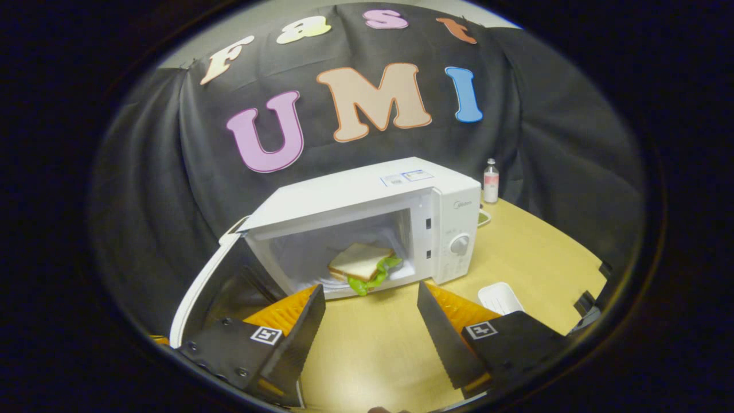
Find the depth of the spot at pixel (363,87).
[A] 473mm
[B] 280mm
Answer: [A] 473mm
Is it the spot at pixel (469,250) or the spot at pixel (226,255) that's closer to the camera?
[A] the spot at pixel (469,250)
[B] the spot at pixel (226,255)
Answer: [B] the spot at pixel (226,255)
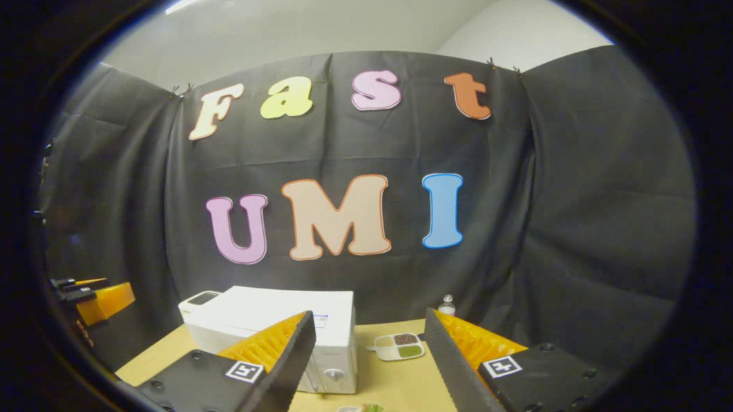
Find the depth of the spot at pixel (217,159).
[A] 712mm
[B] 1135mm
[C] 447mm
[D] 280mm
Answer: [A] 712mm
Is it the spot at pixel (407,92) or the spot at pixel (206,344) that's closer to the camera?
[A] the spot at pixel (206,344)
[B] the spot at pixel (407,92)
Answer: [A] the spot at pixel (206,344)
